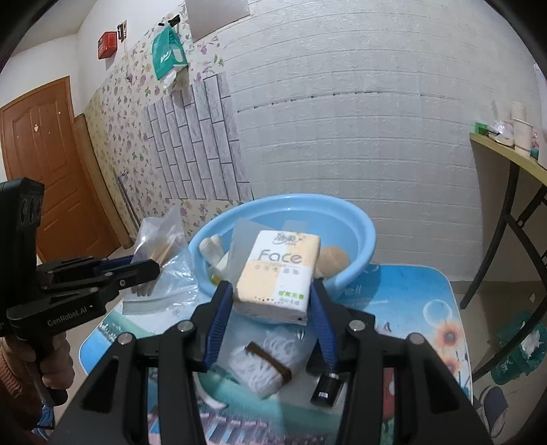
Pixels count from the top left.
distant one of the white-and-orange tissue pack at (277, 274), the spot at pixel (428, 282): the spot at pixel (428, 282)
the small table at (441, 301)-the black tube at (327, 387) closer to camera: the black tube
the white-and-orange tissue pack at (277, 274) distance from the spot at pixel (342, 354): 7 centimeters
dist the spot at pixel (242, 192) to the small table at (441, 301): 87 centimeters
depth margin the spot at pixel (180, 65) over the round blue plastic basin at (366, 240): 40 centimeters
the spot at pixel (111, 181) depth value: 144 centimeters
